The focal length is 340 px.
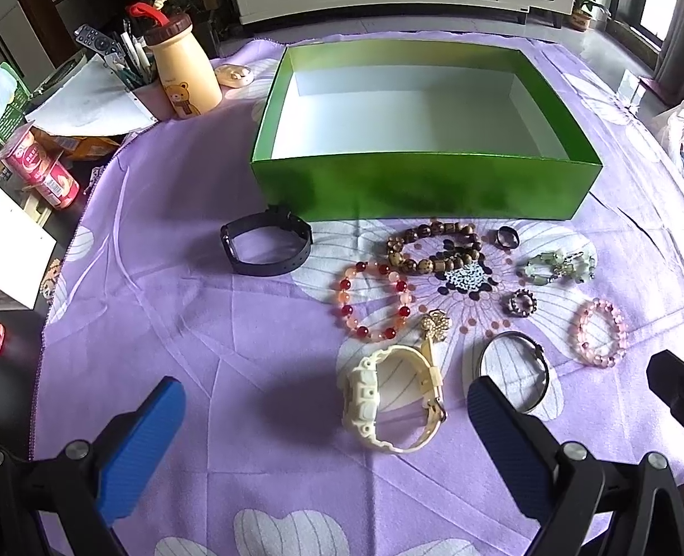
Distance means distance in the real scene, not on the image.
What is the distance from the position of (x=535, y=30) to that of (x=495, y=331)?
2219 mm

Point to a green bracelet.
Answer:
(558, 264)

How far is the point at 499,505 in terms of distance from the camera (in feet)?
0.557

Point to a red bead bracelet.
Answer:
[375,300]

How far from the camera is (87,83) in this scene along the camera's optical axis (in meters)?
0.337

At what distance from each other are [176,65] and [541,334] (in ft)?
1.561

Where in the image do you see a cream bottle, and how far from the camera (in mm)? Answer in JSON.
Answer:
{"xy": [182, 71], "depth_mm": 335}

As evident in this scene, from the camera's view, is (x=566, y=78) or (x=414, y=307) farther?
(x=566, y=78)

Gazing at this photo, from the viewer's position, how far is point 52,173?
31.0cm

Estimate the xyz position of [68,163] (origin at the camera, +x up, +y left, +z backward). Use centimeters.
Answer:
(17.1, 39.9, -36.3)

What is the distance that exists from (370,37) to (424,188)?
0.395m

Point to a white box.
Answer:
(6, 249)

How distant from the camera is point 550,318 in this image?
229mm

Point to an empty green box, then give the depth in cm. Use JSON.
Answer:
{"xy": [424, 189], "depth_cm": 24.7}

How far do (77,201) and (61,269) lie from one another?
4.64 inches

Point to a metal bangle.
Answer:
(514, 372)

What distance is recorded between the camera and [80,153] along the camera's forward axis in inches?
13.36

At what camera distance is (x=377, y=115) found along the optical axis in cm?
34.9

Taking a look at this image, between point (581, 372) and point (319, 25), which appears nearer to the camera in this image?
point (581, 372)

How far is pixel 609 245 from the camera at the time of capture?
0.826 feet

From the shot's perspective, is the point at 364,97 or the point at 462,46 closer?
the point at 462,46

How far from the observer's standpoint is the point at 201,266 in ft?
0.904

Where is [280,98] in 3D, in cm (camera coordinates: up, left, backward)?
(17.7, 5.8, -30.1)
